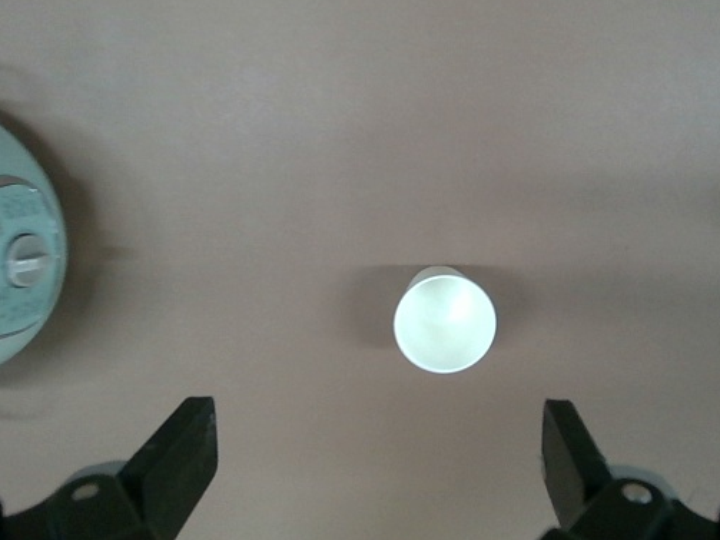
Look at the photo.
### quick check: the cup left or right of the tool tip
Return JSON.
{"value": "right"}

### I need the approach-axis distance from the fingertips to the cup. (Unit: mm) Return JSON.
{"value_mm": 261}

